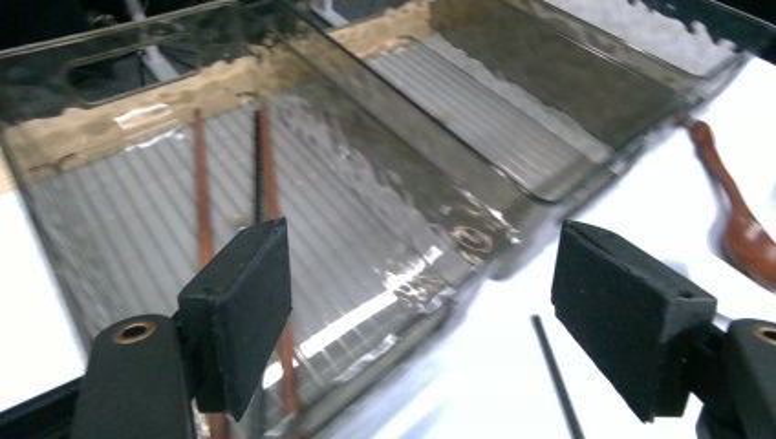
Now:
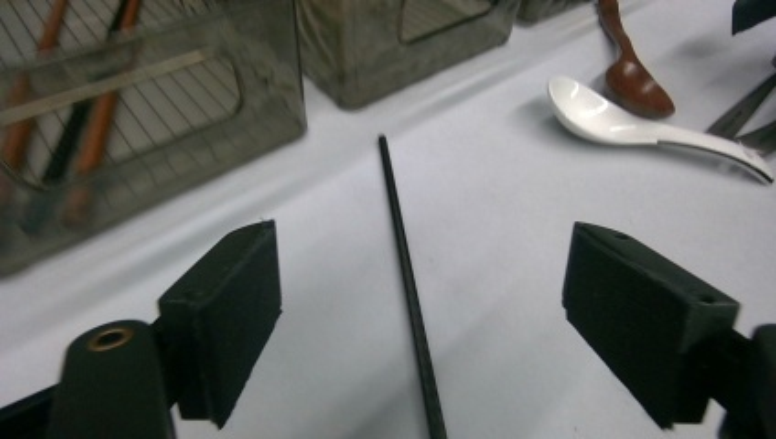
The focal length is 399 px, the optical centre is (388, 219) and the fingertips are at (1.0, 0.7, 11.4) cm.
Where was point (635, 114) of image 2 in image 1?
[766, 289]
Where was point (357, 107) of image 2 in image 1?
[508, 274]
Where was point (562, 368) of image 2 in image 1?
out of view
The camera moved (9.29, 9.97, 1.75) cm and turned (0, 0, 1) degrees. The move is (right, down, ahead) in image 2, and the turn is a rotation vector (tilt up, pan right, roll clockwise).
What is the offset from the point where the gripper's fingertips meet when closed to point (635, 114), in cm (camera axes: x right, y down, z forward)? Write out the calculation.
Match in image 1: (766, 289)
Lens distortion: small
Without the rotation = (766, 289) rotated by (0, 0, -1) degrees = (767, 282)
Disparity in y = 282 − 114 = 168 px
Pixels from centre = 282 − 219 = 63 px
Depth = (focal length × move down − pixels from centre × move ahead) ÷ disparity = (399 × 9.97 − 63 × 1.75) ÷ 168 = (3978.03 − 110.25) ÷ 168 = 3867.78 ÷ 168 = 23.0 cm
Right of the camera ≈ 14.4 cm
Down from the camera ≈ -6.1 cm
From the fingertips = (right, down, depth) − fingertips = (14.4, -6.1, 23.0) − (1.0, 0.7, 11.4) = (13.4, -6.8, 11.6) cm
Between the fingers? no
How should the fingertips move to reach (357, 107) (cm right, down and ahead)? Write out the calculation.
Match in image 1: (508, 274)
Lens distortion: small
Without the rotation = (508, 274) rotated by (0, 0, -1) degrees = (509, 272)
Disparity in y = 272 − 107 = 165 px
Pixels from centre = 272 − 219 = 53 px
Depth = (focal length × move down − pixels from centre × move ahead) ÷ disparity = (399 × 9.97 − 53 × 1.75) ÷ 165 = (3978.03 − 92.75) ÷ 165 = 3885.28 ÷ 165 = 23.5 cm
Right of the camera = (x − centre x) × depth ÷ focal length = (357 − 388) × 23.5 ÷ 399 = -1.8 cm
Down from the camera = (y − centre y) × depth ÷ focal length = (107 − 219) × 23.5 ÷ 399 = -6.6 cm
From the fingertips = (right, down, depth) − fingertips = (-1.8, -6.6, 23.5) − (1.0, 0.7, 11.4) = (-2.8, -7.3, 12.1) cm
Between the fingers? no
